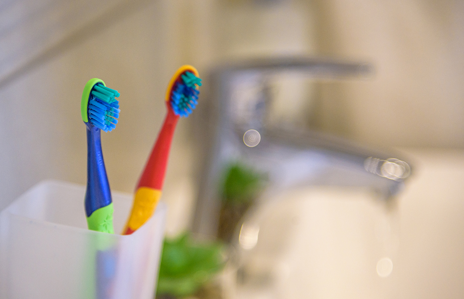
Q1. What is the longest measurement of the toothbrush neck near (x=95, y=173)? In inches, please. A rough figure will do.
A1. 2 in

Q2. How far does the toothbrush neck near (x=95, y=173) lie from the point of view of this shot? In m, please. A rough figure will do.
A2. 0.26 m

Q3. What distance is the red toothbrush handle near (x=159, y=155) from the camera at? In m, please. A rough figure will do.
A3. 0.30 m

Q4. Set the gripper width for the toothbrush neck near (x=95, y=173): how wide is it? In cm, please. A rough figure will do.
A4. 1 cm

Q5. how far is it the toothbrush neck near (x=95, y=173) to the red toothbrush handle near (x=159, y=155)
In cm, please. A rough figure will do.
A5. 5 cm

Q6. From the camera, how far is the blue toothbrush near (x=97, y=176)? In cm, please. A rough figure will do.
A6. 26 cm

